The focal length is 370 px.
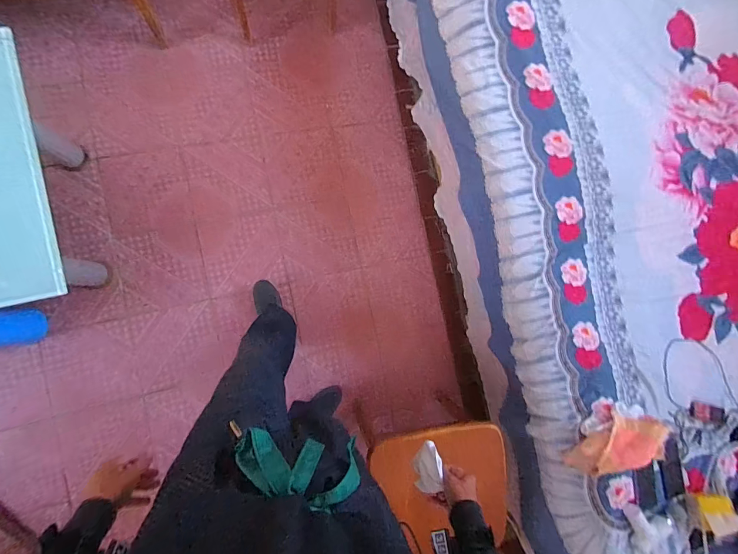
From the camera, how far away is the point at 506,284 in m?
1.17

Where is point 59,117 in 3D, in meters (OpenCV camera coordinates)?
(-1.106, -0.569, 1.310)

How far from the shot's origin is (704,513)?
1059 mm

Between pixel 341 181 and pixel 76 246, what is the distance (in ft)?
3.27

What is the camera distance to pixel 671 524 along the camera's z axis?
101.7cm

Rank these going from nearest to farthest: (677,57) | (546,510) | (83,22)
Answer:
(546,510)
(677,57)
(83,22)

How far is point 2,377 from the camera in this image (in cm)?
125.5

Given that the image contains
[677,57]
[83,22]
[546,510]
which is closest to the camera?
[546,510]

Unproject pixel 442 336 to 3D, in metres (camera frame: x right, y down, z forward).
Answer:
(0.317, 0.254, 1.579)

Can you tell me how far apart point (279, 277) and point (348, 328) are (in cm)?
34.6

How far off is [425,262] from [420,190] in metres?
0.32

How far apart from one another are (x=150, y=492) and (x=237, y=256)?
3.095ft

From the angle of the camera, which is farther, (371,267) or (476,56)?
(371,267)

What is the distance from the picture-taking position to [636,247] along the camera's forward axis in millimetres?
1170

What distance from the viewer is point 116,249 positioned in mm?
1347

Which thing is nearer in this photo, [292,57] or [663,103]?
[663,103]

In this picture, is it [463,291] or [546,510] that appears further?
[463,291]

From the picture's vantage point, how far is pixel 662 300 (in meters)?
1.19

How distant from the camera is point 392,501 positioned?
41.10 inches

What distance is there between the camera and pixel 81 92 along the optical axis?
1.36 m

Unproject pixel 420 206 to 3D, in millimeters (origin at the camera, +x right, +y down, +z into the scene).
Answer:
(225, -310, 1609)

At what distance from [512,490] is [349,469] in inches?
38.50

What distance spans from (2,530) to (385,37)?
225.4 cm
